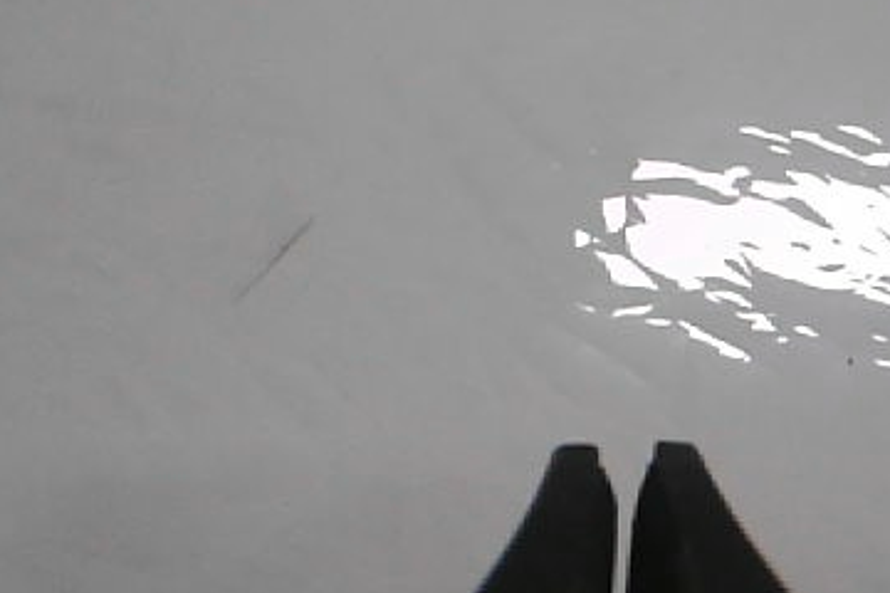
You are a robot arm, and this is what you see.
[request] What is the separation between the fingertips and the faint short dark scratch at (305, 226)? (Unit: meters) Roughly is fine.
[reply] 0.10 m
